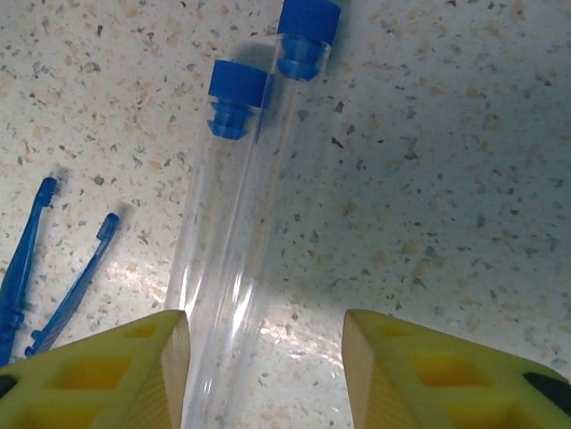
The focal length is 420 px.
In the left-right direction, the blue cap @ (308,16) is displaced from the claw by 0.4 in to the right.
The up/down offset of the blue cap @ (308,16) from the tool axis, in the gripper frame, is 2.4 in up.
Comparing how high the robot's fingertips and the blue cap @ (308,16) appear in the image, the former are lower.
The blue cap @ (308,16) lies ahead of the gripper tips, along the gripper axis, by 1.9 in.
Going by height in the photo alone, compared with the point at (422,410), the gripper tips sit higher.
